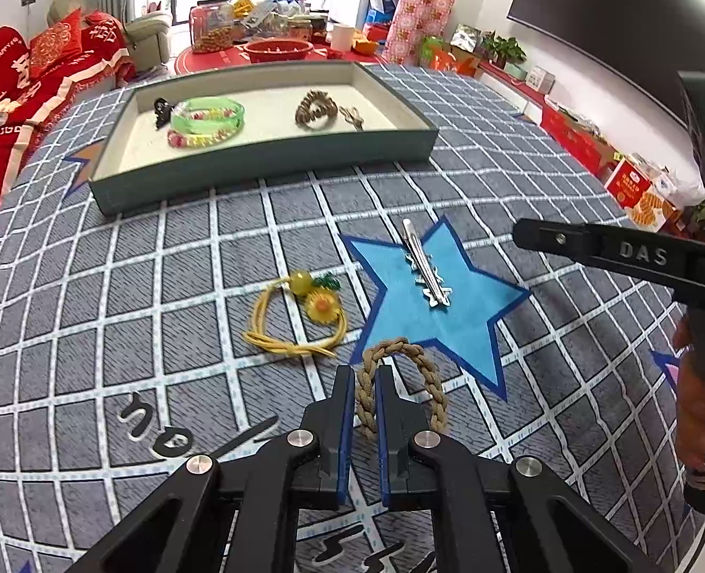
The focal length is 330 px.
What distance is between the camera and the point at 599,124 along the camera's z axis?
136.4 centimetres

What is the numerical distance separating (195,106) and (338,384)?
318mm

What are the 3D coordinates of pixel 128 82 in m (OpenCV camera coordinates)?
(-1.587, -1.431, 1.546)

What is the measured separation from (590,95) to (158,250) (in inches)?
88.87

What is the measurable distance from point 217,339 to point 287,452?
0.343 ft

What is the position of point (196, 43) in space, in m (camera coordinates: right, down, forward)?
(-0.557, -0.850, 0.810)

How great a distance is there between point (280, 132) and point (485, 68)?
2.239m

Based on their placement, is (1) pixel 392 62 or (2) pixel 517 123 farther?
(1) pixel 392 62

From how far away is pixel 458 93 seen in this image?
0.445 metres

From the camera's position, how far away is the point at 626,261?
0.295 feet

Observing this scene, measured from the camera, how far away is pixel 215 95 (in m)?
0.325

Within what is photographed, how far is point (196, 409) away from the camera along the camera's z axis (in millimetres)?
134

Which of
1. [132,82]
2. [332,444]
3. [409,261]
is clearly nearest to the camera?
[332,444]

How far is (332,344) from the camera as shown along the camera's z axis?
16.2 centimetres

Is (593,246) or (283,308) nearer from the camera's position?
(593,246)

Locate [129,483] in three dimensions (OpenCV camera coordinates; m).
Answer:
(-0.106, 0.091, 0.105)

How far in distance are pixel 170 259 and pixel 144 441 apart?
110 mm

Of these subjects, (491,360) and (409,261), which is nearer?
(491,360)

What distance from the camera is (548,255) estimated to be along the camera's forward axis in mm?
233

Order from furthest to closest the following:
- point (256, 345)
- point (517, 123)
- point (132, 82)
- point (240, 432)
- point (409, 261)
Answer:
point (132, 82) > point (517, 123) > point (409, 261) > point (256, 345) > point (240, 432)

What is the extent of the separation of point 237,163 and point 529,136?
0.402 metres

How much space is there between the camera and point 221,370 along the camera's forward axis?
0.148 m

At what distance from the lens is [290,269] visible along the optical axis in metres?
0.189
